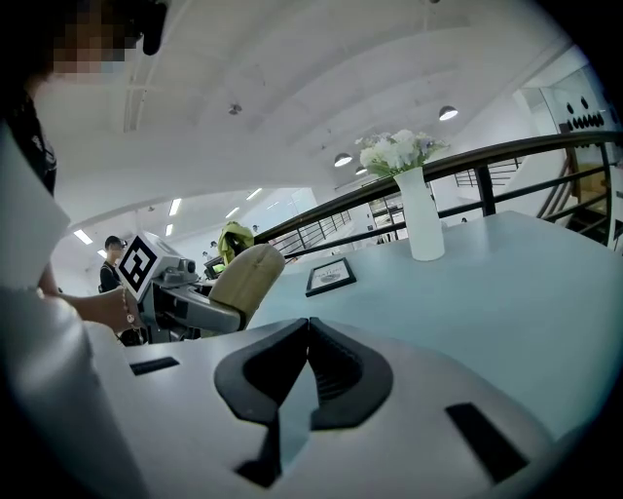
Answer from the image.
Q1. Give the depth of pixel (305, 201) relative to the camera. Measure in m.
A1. 5.29 m

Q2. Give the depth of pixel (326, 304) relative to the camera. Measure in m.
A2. 0.35 m

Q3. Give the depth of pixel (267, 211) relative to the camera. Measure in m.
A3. 5.48 m

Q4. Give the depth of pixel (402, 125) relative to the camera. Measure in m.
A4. 3.28 m

